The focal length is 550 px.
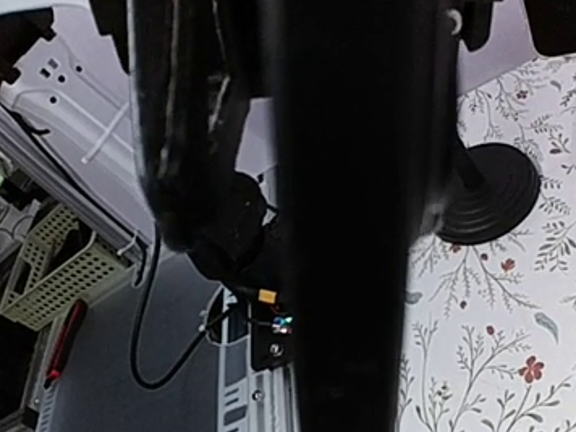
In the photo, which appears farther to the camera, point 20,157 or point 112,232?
point 112,232

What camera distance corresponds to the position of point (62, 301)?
868 millimetres

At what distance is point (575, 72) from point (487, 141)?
0.127 m

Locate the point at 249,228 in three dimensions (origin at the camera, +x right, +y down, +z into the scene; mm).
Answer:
(-35, 12, 503)

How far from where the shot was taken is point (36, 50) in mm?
401

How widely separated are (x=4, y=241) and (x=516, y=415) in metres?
1.243

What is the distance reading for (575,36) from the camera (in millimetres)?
388

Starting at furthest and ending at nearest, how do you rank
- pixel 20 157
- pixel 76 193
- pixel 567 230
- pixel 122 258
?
pixel 122 258, pixel 76 193, pixel 20 157, pixel 567 230

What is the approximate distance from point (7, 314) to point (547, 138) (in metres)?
0.903

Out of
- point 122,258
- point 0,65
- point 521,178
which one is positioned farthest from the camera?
point 122,258

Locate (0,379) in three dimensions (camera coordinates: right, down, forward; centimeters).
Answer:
(-173.1, 93.5, 289.4)

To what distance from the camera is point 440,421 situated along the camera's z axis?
0.371m

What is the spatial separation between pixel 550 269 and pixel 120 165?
360 mm

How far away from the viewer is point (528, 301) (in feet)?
1.277

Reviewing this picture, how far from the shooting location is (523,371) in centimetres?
35.5

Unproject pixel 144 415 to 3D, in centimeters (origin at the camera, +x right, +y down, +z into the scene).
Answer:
(-16.5, 22.1, 58.2)

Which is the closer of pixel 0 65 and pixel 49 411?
pixel 0 65

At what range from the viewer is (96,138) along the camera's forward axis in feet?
1.420

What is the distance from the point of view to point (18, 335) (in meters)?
3.042

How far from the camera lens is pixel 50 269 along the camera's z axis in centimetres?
98.2

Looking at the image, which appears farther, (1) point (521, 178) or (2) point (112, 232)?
(2) point (112, 232)

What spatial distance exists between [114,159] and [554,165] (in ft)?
1.262

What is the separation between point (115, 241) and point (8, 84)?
430mm
